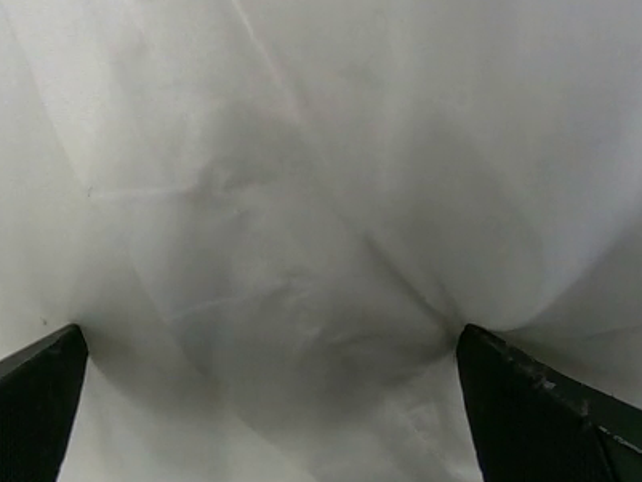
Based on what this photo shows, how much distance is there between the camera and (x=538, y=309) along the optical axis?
120 millimetres

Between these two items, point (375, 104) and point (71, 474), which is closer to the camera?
point (375, 104)

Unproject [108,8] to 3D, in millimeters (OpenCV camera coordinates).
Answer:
(-42, -46, 121)

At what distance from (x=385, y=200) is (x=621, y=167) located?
0.041 metres

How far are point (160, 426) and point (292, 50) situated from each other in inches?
3.64

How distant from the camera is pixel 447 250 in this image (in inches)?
4.79

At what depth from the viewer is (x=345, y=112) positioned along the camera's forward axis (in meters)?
0.117

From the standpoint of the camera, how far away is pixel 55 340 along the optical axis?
13.1 cm

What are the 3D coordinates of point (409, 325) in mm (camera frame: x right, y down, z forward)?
(18, 17, 129)

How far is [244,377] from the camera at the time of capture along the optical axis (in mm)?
135

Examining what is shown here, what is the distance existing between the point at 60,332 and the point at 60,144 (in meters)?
0.042

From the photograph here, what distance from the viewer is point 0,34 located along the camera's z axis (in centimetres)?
13.8

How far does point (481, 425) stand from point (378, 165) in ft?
0.200

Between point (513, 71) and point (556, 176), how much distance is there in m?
0.020

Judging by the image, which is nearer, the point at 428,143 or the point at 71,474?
the point at 428,143

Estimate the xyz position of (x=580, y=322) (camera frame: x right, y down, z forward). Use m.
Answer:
(0.048, 0.015, 0.119)

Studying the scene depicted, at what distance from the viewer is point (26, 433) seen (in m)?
0.112

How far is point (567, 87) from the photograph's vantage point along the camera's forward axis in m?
0.108

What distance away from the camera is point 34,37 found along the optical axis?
13.3 centimetres

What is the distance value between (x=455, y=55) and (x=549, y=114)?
0.019 m

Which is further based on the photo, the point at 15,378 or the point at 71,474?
the point at 71,474
